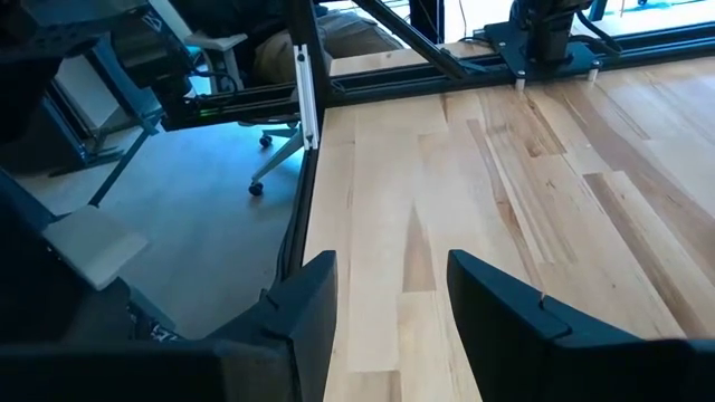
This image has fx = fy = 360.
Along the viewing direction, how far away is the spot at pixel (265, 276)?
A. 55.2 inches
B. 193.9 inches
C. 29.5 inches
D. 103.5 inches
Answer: A
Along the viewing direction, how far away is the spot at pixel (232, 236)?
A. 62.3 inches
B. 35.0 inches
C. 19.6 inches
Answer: A
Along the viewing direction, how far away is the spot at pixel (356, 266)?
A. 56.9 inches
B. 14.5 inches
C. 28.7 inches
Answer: B
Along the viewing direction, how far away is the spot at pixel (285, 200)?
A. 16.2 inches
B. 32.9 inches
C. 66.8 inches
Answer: C
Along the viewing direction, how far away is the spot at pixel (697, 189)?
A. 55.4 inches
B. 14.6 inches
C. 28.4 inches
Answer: B
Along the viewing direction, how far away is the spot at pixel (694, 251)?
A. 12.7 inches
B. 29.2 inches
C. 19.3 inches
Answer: A
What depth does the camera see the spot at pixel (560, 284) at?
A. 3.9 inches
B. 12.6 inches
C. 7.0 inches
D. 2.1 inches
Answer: B
